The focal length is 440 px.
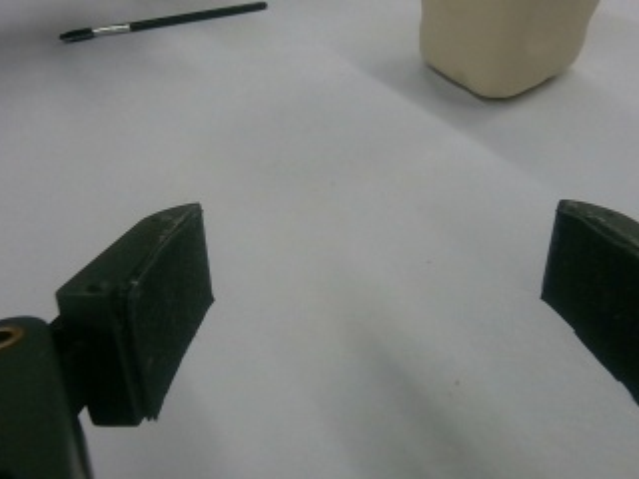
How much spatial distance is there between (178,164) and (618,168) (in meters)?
0.236

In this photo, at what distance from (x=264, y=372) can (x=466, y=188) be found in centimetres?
13.0

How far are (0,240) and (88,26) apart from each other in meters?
0.243

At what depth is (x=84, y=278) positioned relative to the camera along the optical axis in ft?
0.235

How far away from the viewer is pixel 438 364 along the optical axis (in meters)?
0.159

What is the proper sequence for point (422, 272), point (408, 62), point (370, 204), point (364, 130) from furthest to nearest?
point (408, 62) → point (364, 130) → point (370, 204) → point (422, 272)

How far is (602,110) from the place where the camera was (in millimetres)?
240

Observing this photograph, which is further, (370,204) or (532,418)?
(370,204)

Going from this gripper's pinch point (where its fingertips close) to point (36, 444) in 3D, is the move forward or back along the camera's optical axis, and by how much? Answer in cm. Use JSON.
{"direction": "back", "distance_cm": 6.2}

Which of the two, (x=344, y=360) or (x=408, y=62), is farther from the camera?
(x=408, y=62)

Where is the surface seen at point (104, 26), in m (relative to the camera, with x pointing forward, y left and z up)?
(0.382, 0.183, 0.183)

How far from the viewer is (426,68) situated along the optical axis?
28.8cm

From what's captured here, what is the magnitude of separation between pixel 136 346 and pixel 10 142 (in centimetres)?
28.7

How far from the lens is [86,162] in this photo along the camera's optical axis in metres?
0.266

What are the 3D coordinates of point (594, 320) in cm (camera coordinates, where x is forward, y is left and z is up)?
(8.3, -5.5, -1.6)

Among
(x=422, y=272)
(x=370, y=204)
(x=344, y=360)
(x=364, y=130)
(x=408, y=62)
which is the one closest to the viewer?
(x=344, y=360)

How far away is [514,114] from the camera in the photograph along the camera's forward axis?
9.73 inches

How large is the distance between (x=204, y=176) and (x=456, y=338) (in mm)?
159

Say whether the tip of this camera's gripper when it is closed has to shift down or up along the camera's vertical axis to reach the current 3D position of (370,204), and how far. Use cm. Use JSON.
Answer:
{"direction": "up", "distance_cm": 2.4}

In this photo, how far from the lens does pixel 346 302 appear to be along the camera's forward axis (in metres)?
0.181

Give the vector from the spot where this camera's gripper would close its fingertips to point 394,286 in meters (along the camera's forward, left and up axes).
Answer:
(0.071, -0.016, -0.013)

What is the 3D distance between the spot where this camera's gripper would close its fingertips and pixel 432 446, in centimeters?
7.2

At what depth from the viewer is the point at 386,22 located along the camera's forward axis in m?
0.336

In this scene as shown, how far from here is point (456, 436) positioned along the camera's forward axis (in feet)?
0.465

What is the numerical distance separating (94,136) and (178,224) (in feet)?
0.767

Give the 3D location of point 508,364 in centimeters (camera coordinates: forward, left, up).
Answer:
(15.5, -6.9, -4.6)
